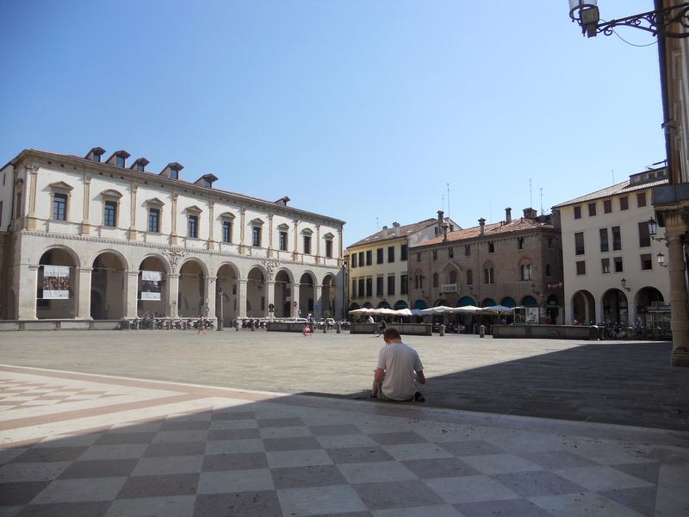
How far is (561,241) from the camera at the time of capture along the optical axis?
45.9 meters

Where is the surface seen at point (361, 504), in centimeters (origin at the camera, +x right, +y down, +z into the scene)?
(12, 169, 342)

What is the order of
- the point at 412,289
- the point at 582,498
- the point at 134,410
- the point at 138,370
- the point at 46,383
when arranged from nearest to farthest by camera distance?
the point at 582,498, the point at 134,410, the point at 46,383, the point at 138,370, the point at 412,289

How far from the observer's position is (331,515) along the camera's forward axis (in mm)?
3234

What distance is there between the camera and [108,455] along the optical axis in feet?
14.8

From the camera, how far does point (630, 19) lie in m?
6.56

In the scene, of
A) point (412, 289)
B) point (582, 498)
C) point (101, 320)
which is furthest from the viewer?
point (412, 289)

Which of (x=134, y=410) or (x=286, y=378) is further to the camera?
(x=286, y=378)

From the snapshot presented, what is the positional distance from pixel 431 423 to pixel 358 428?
0.92m

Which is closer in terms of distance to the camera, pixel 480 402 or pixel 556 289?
pixel 480 402

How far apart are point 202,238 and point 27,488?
153 feet

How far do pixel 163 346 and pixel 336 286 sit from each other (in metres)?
42.2

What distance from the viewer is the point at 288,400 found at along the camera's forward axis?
7367 millimetres

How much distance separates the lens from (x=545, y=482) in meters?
3.84

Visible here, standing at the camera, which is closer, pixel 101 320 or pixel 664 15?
pixel 664 15

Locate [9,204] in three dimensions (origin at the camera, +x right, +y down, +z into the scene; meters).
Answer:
(-26.85, -4.32, 39.97)

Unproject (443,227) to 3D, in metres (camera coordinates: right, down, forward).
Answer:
(11.74, -3.61, 58.81)

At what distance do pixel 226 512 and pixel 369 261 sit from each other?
6105 centimetres

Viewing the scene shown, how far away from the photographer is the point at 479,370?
11.9 m

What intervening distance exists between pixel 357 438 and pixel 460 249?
158ft

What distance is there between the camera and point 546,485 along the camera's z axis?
12.4 ft

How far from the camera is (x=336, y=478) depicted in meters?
3.93

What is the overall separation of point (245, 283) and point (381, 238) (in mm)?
19737
